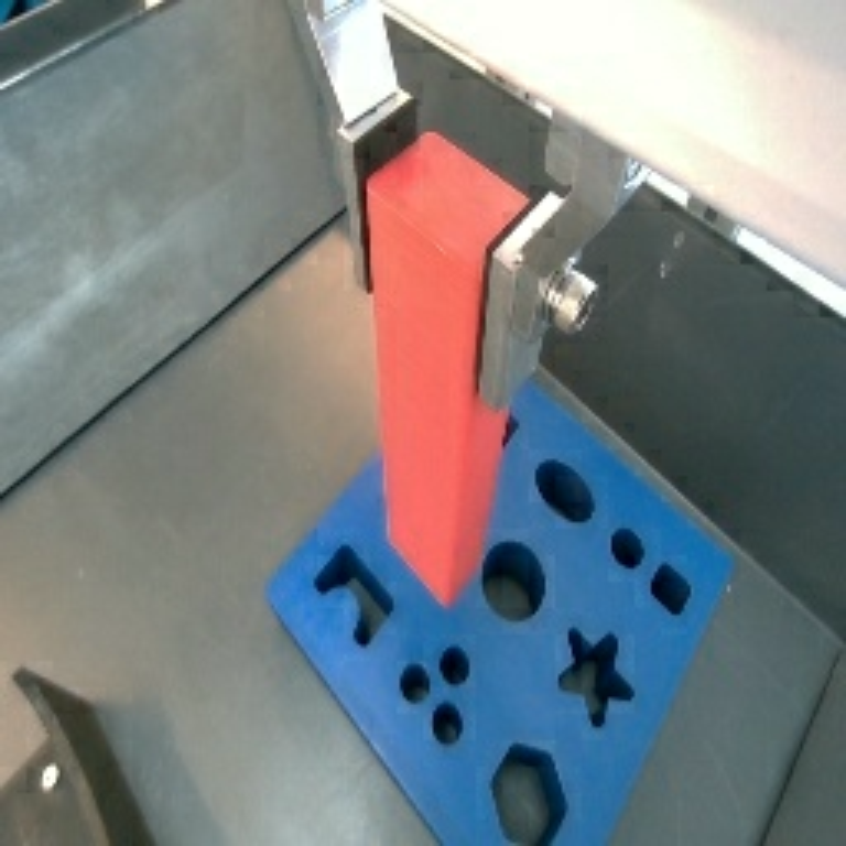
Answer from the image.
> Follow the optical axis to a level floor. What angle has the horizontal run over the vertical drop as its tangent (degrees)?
33°.
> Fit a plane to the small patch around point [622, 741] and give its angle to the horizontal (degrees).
0°.
